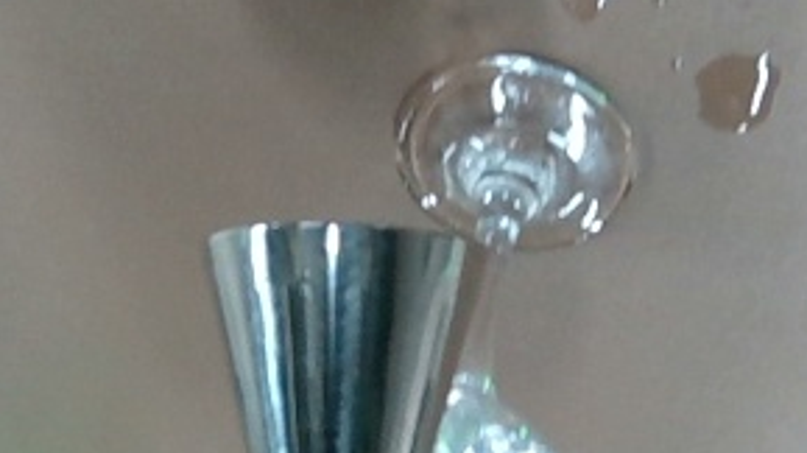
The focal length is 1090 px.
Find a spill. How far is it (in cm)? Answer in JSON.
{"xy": [735, 85], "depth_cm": 28.2}
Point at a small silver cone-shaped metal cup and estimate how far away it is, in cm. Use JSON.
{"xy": [344, 314], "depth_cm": 13.9}
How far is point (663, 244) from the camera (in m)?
0.324
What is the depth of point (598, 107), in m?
0.295
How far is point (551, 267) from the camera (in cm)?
34.0
